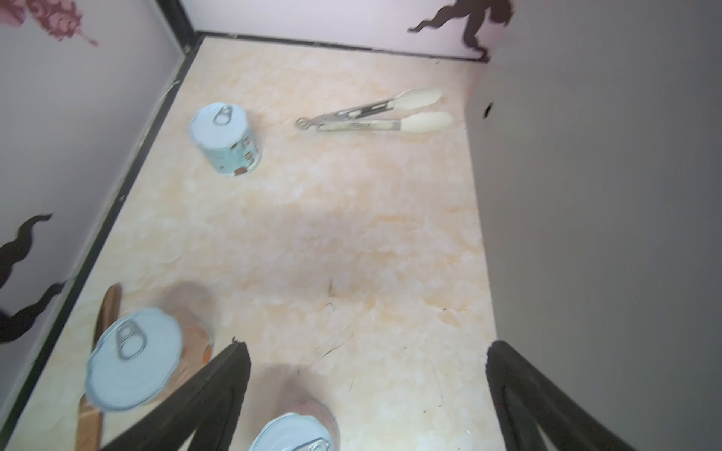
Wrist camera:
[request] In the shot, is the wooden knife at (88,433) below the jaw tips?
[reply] Yes.
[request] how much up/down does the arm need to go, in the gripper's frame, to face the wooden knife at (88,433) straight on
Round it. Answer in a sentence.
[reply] According to the wrist camera, the wooden knife at (88,433) sits relative to the claw's center line at 8 inches down.
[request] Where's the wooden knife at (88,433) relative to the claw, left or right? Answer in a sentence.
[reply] With respect to the fingers, the wooden knife at (88,433) is located on the left.
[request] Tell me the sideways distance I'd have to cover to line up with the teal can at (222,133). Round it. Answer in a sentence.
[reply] The lateral move that lines the hand up with the teal can at (222,133) is 7 inches left.
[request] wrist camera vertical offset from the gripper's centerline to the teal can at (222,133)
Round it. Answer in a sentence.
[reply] In the eye-in-hand camera, the up/down gap between the gripper's aim and the teal can at (222,133) is 1 inch up.
